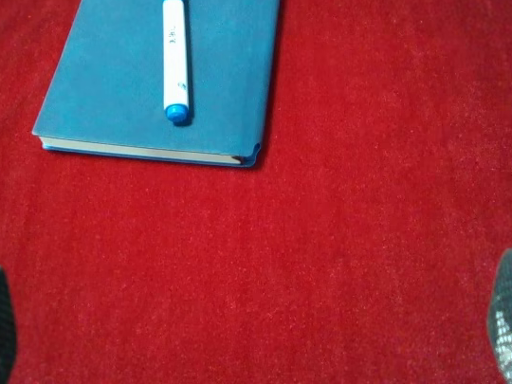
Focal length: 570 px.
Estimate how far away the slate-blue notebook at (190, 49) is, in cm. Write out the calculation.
Physical size ≈ 15.0 cm
Endpoints: (68, 37), (271, 57)
Size in the image = √((271 − 68)² + (57 − 37)²) = 204 px
Depth = focal length × physical size ÷ size in the image = 570 × 15.0 ÷ 204 = 41.9 cm
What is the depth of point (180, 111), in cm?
37.3
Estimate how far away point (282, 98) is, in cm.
41.2
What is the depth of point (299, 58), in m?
0.430
